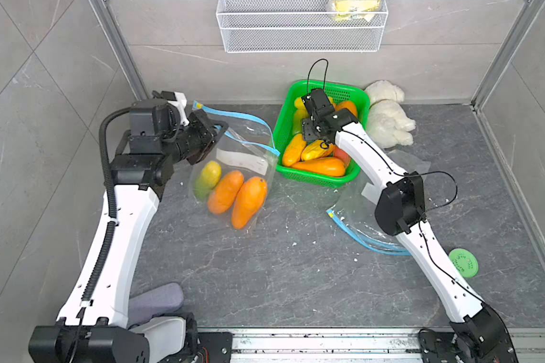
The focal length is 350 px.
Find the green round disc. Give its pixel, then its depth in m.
(468, 267), 0.822 m
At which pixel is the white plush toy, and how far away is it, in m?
(391, 125), 1.024 m
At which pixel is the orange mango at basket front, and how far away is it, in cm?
(335, 167), 96.2 cm
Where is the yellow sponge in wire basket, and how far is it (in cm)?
(346, 9), 86.9 cm
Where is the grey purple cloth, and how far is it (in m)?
(168, 298), 0.796 m
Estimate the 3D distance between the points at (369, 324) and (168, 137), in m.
0.610
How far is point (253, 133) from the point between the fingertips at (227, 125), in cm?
8.2
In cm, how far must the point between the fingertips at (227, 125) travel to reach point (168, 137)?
17.5
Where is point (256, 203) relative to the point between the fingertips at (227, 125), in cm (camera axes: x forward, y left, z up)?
13.6, -4.9, -19.8
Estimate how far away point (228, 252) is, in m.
0.896
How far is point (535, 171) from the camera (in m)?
0.984
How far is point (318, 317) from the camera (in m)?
0.799
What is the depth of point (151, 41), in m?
1.079
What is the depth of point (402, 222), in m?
0.733
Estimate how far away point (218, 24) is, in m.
0.888
